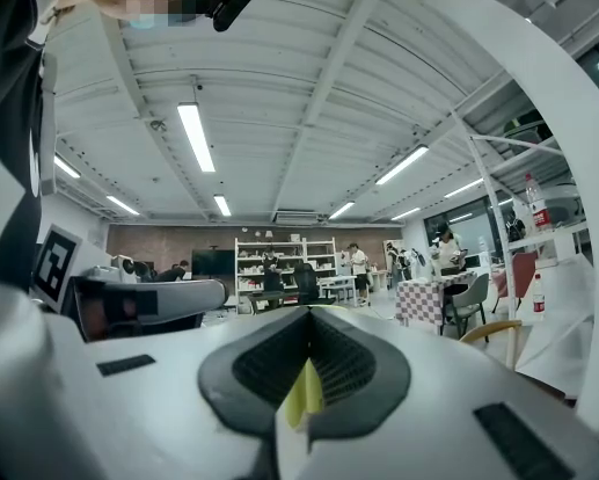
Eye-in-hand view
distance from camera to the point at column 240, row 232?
5.33 m.

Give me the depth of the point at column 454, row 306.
1.25 m.

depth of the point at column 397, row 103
1.62 m.

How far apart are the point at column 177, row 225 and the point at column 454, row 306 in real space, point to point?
6.40 m.

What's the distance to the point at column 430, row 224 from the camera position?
4.61 m.

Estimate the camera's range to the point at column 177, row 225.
4.81 m.

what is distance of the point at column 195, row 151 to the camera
1.82 m.

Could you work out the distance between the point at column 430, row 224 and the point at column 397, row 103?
4.35 m.

